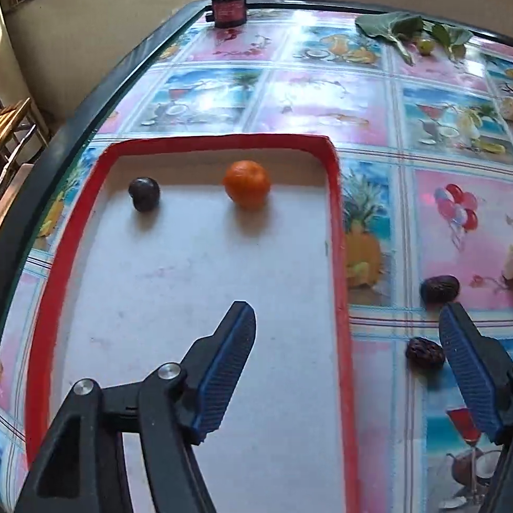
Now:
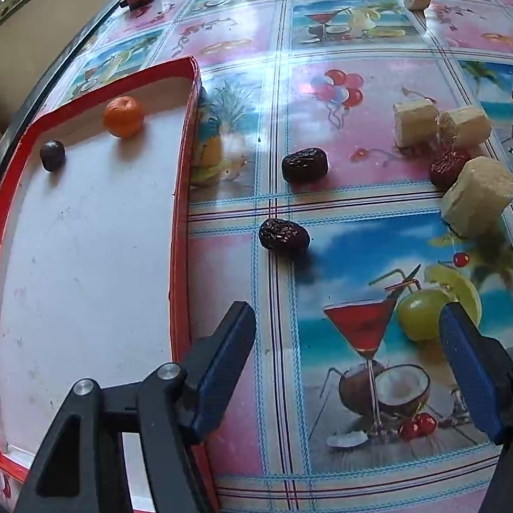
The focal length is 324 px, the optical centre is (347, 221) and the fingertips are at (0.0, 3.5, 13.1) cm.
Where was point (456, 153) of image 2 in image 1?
out of view
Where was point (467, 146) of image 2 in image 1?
out of view
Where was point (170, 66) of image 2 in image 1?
[303, 140]
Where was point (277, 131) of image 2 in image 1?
[409, 243]
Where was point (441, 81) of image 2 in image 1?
out of view
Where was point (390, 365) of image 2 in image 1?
[486, 451]
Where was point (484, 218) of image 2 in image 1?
out of view
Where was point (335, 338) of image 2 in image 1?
[451, 432]
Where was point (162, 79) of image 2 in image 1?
[290, 149]
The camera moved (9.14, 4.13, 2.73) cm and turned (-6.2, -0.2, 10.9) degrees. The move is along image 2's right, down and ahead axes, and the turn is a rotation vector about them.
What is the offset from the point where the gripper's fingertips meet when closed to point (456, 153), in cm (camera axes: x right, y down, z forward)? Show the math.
In image 1: out of view, so can't triangulate
Depth by eye ≈ 17.7 cm
Right of the camera ≈ 6.3 cm
Down from the camera ≈ -3.9 cm
From the fingertips = (right, down, depth) - fingertips = (6.3, -3.9, 17.7) - (0.0, 3.5, 13.1) = (6.3, -7.4, 4.6) cm
Between the fingers? no
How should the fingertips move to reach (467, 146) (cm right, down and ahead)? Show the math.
In image 1: out of view, so can't triangulate
Depth by eye ≈ 18.8 cm
Right of the camera ≈ 7.4 cm
Down from the camera ≈ -4.6 cm
From the fingertips = (right, down, depth) - fingertips = (7.4, -4.6, 18.8) - (0.0, 3.5, 13.1) = (7.4, -8.1, 5.7) cm
Between the fingers? no
